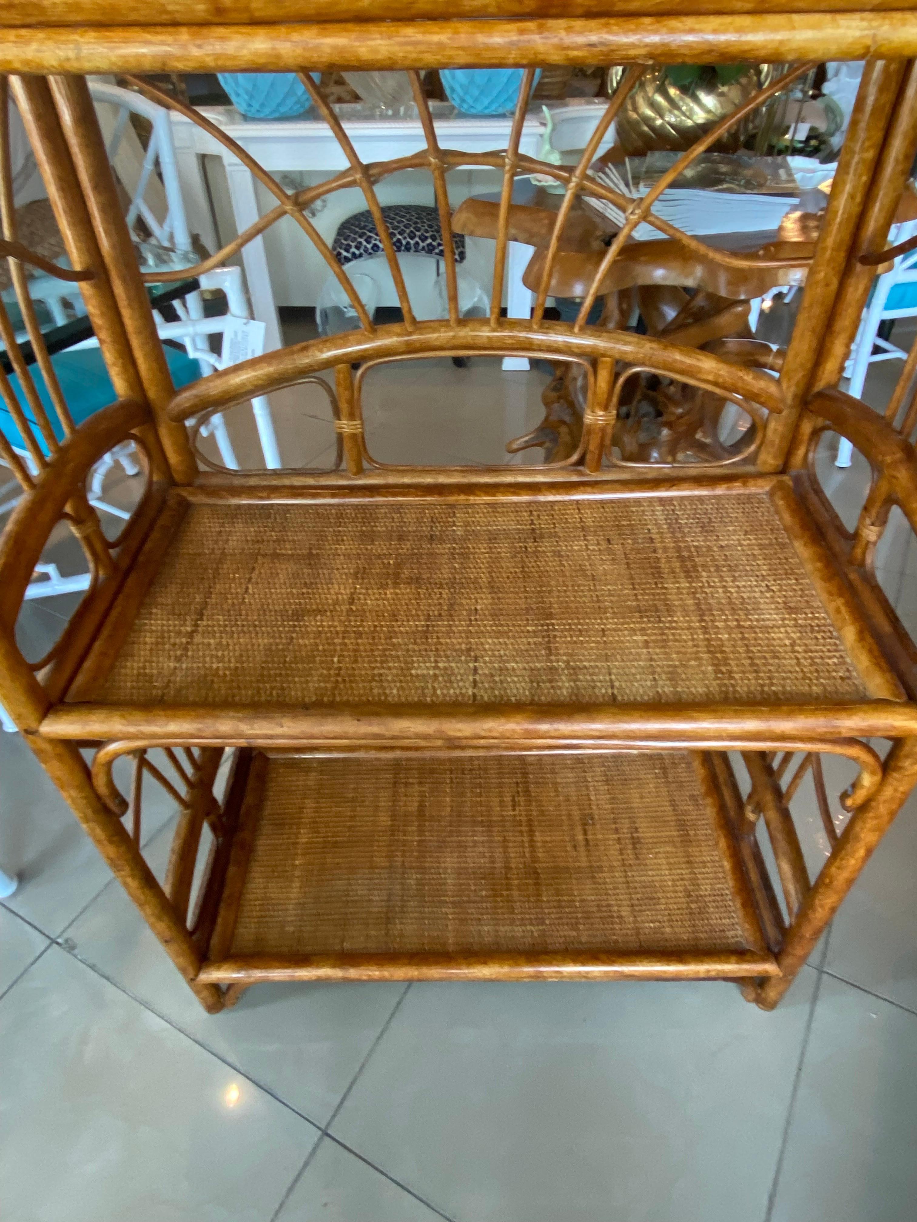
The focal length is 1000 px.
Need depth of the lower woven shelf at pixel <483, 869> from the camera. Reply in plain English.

The lower woven shelf at pixel <483, 869> sits about 5 ft away.

